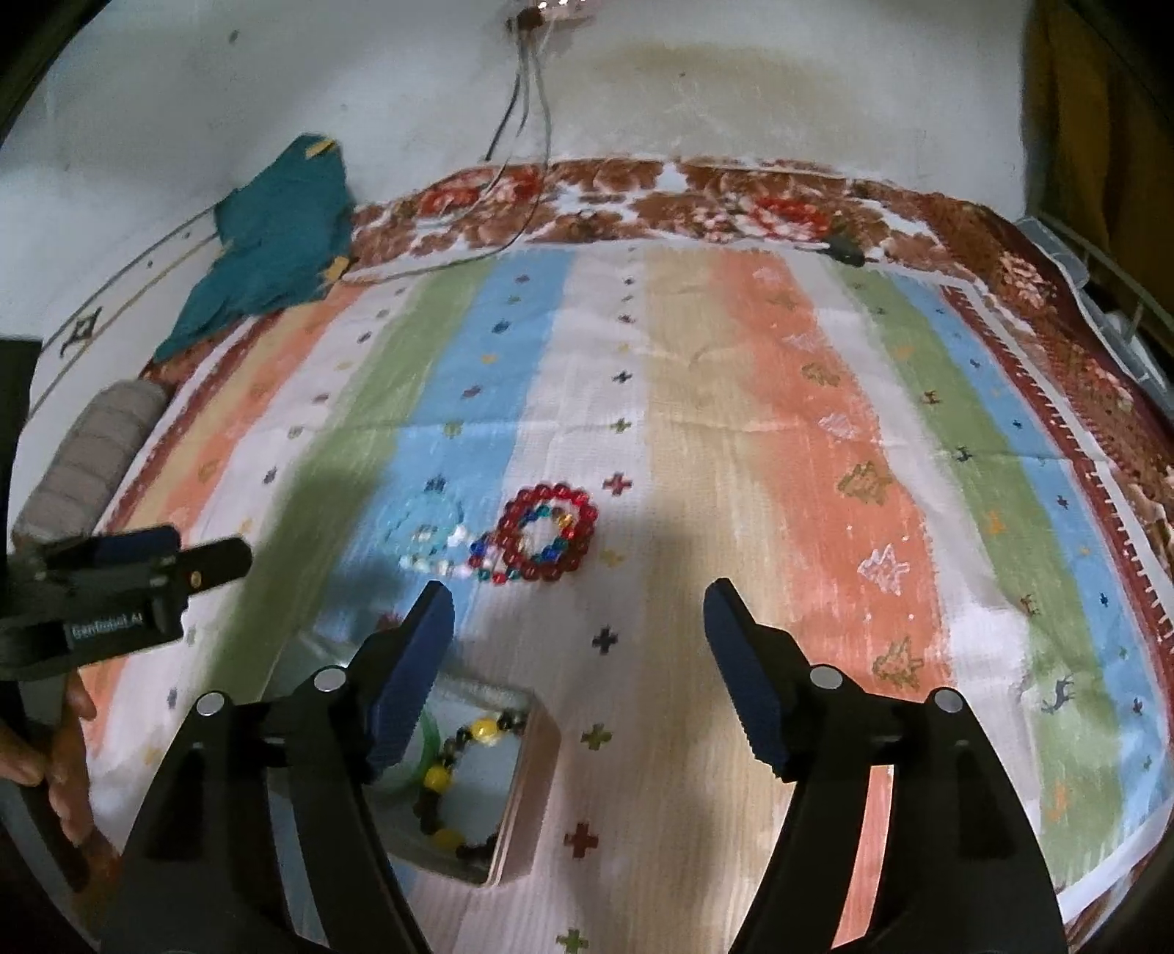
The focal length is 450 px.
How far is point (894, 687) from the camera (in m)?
0.20
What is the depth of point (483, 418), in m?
0.38
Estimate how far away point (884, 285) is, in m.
0.51
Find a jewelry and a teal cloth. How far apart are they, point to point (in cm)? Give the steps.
Jewelry: at (503, 555), depth ≈ 28.6 cm
Teal cloth: at (283, 227), depth ≈ 66.1 cm
Difference across the image ≈ 80.0 cm
Depth difference = 66.1 − 28.6 = 37.5 cm
Total distance = √(difference across the image² + depth difference²) = √(80.0² + 37.5²) = 88.4 cm
